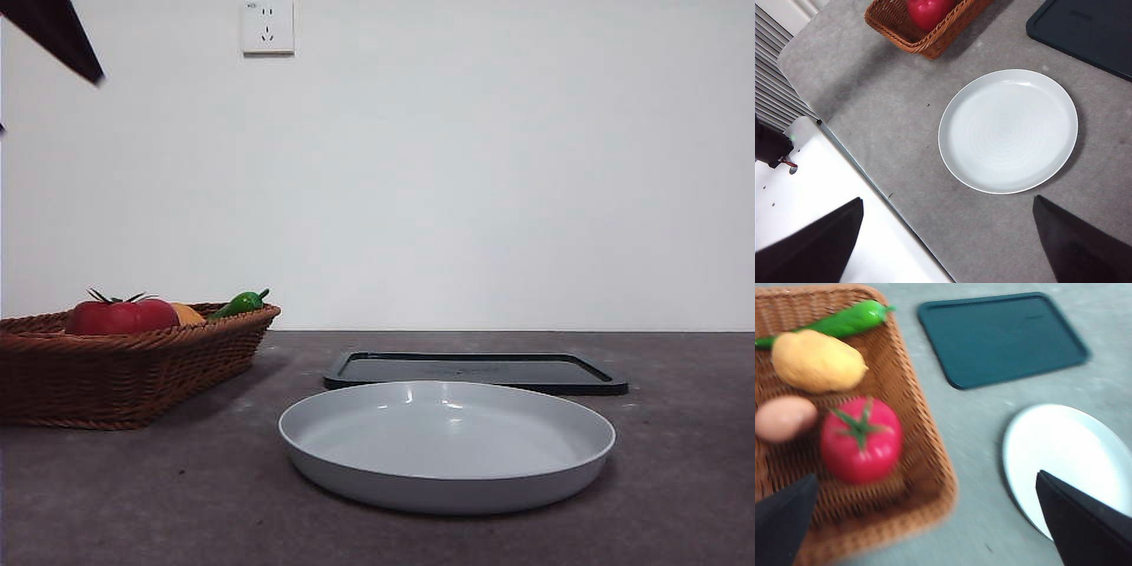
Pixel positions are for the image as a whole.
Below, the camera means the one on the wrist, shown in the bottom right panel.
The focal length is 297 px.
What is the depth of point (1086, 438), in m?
0.41
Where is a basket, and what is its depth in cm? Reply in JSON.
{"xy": [933, 468], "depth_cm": 29.1}
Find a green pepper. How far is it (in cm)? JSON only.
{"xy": [843, 322], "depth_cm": 35.0}
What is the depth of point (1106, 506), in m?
0.09
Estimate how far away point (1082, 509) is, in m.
0.09
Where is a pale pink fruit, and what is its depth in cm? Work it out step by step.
Pixel: (785, 417)
Edge pixels: (773, 399), (794, 436)
Size in pixels = sqrt((794 - 773)^2 + (436 - 399)^2) = 43 px
Physical size: about 4.2 cm
Depth = focal length * physical size / size in pixels = 297 * 4.2 / 43 = 29.0 cm
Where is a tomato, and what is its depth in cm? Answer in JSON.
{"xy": [862, 441], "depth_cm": 25.9}
